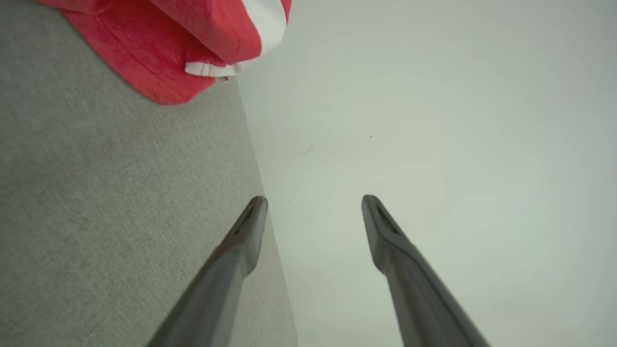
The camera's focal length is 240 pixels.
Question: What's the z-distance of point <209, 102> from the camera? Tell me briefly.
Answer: Point <209, 102> lies at roughly 0.238 m from the camera.

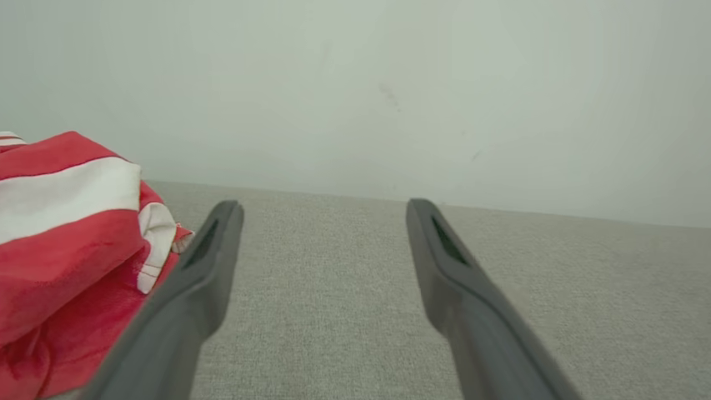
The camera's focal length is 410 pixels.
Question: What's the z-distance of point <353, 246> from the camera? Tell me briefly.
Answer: Point <353, 246> lies at roughly 0.352 m from the camera.

